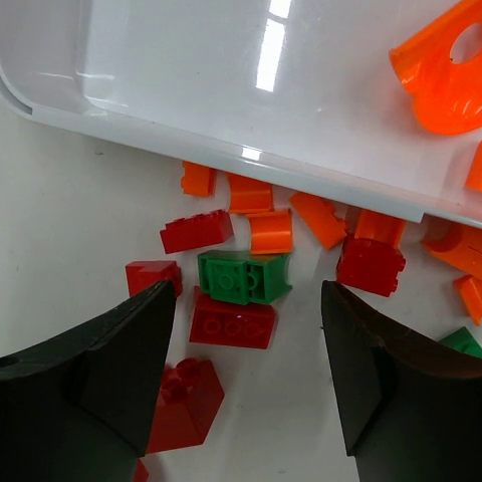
Determine if the tray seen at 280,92 is positioned left of the end effector.
Answer:
no
What is the distance that the fingertips are from the green lego seen at 235,276?
Answer:
Close to 0.8 cm.
